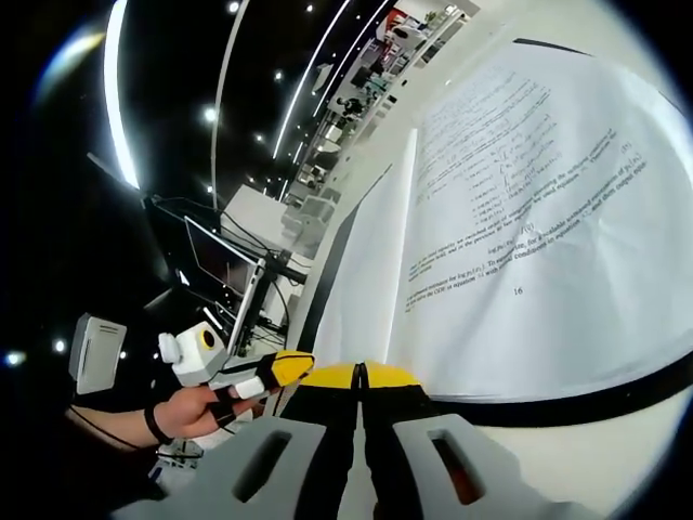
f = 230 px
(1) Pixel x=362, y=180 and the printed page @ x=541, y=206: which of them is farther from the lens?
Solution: pixel x=362, y=180
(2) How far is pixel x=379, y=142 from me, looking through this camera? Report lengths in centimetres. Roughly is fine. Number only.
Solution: 58
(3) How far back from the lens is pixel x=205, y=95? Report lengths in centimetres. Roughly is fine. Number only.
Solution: 188
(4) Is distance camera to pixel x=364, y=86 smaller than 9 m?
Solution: yes
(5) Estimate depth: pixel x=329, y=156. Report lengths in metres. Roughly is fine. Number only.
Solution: 4.44
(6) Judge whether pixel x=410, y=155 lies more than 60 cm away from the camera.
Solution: no
